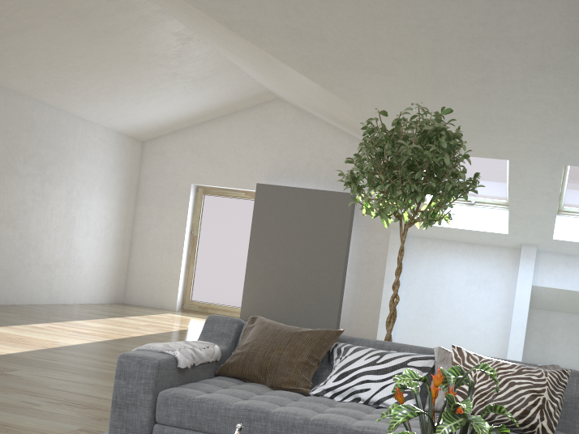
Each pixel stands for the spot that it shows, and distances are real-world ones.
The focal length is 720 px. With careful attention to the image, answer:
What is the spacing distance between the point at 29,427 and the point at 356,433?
6.35ft

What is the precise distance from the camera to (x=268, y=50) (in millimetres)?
7319

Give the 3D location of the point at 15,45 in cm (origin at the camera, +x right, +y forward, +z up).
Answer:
(-305, 883, 190)

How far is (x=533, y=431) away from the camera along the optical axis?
9.57 ft

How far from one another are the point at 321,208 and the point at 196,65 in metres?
2.77

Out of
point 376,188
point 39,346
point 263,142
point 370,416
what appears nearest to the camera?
point 370,416

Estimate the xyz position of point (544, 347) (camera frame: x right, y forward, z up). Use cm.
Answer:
(378, 1023, -193)

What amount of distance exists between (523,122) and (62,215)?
6877mm

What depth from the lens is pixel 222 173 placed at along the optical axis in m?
12.3

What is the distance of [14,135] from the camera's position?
10022mm

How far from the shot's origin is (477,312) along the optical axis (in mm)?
9810

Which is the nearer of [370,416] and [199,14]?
[370,416]

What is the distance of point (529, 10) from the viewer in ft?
19.2

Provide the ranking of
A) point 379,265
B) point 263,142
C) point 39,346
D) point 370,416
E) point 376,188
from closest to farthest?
point 370,416, point 376,188, point 39,346, point 379,265, point 263,142

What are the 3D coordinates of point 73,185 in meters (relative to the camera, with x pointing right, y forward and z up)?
(-3.14, 11.20, 0.43)

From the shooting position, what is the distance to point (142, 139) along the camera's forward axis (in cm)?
1272

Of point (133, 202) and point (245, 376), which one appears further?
point (133, 202)

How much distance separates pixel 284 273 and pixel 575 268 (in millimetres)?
4440

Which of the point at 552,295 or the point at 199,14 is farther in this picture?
the point at 552,295

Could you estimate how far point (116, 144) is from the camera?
12.1 metres

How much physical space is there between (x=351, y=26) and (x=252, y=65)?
282 cm

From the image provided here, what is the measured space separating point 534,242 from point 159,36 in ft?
17.8

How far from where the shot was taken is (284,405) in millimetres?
3130
